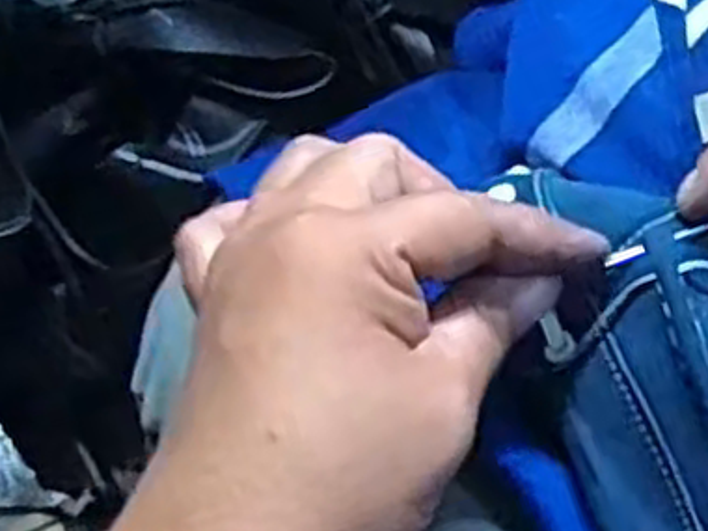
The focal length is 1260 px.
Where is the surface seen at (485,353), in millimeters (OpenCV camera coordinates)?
(31, 21, 298)

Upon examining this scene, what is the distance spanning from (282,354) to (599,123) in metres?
0.148

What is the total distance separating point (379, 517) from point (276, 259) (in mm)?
59

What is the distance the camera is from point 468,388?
286mm

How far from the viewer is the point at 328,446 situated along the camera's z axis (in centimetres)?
26.5

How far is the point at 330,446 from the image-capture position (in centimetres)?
26.5

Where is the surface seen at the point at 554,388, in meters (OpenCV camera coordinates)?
(0.053, 0.033, 0.333)

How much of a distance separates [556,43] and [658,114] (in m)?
0.043

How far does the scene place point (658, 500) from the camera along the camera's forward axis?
32.6cm

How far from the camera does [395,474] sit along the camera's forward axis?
271mm

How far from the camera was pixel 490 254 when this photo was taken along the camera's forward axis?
295 mm

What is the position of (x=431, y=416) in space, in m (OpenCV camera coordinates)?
(0.017, 0.033, 0.276)

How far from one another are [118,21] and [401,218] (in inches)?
15.88

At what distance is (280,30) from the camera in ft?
2.213

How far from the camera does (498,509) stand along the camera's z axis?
1.116ft

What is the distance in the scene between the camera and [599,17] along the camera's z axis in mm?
390
